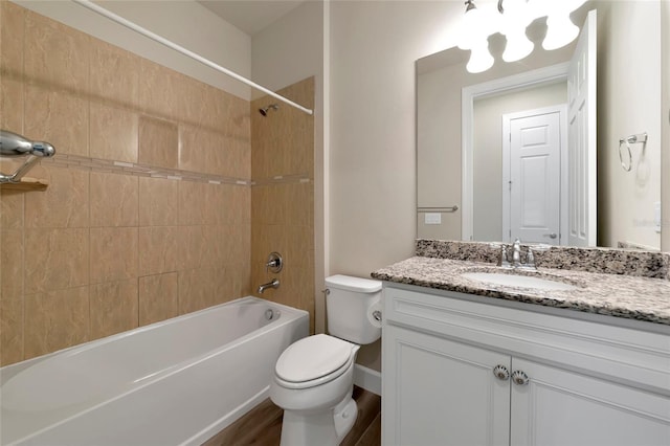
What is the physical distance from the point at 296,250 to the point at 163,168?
41.5 inches

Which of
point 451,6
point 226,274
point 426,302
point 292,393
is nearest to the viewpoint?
point 426,302

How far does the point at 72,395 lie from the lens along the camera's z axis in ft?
4.36

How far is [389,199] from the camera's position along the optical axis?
5.46ft

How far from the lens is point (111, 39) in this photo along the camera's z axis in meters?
1.56

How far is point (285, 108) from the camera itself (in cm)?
206

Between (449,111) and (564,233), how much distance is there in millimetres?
803

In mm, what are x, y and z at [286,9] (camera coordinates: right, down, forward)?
(-365, -1598, 2029)

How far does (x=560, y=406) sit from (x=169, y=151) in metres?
2.28

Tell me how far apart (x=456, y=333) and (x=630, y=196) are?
2.85 feet

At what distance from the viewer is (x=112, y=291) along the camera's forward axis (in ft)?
5.19

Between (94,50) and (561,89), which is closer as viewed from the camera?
(561,89)

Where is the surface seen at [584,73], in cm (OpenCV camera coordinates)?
(104, -62, 112)

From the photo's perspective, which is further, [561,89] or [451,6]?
[451,6]

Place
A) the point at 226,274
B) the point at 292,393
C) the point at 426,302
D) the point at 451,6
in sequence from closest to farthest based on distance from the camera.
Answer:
the point at 426,302, the point at 292,393, the point at 451,6, the point at 226,274

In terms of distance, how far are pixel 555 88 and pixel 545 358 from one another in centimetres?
113

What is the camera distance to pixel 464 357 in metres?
0.88

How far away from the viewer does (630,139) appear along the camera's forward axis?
101cm

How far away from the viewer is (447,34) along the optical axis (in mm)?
1447

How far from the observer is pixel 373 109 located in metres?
1.71

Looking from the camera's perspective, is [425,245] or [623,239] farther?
[425,245]

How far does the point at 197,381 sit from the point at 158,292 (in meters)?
0.75

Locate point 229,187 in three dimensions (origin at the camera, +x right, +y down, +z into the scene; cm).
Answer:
(-85, -28, 219)
